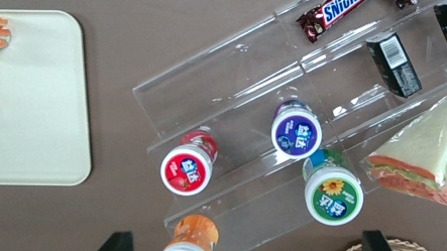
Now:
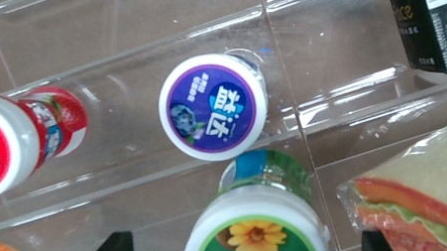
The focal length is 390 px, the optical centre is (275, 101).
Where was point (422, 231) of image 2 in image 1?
[398, 175]
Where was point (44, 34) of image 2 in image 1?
[166, 97]
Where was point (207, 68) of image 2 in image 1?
[292, 117]
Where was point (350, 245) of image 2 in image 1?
[371, 195]
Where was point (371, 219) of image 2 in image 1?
[377, 174]
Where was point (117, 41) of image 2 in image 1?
[211, 94]
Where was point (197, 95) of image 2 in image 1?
[289, 130]
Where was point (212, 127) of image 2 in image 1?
[298, 144]
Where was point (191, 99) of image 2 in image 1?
[286, 132]
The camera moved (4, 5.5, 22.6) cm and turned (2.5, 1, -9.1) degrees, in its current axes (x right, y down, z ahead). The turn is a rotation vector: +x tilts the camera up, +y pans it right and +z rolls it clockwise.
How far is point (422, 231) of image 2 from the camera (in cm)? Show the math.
Match in image 1: (398, 175)
Lens distortion: small
Without the rotation = (398, 175) rotated by (-2.5, -1, 9.1) degrees = (377, 210)
Parallax in x = 377 - 422 = -45 px
Pixels from centre = 377 - 275 = 102 px
Depth = (focal length * move right - pixels from centre * move ahead) / parallax = (390 * 4 - 102 * 22.6) / (-45) = (1560 - 2305.2) / (-45) = -745.2 / (-45) = 16.6 cm
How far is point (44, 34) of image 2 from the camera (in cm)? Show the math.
Match in image 1: (166, 97)
Lens distortion: small
Without the rotation = (166, 97) rotated by (-2.5, -1, 9.1) degrees = (159, 96)
Parallax in x = 159 - 44 = 115 px
Pixels from centre = 159 - 275 = -116 px
Depth = (focal length * move right - pixels from centre * move ahead) / parallax = (390 * 4 - (-116) * 22.6) / 115 = (1560 - (-2621.6)) / 115 = 4181.6 / 115 = 36.4 cm
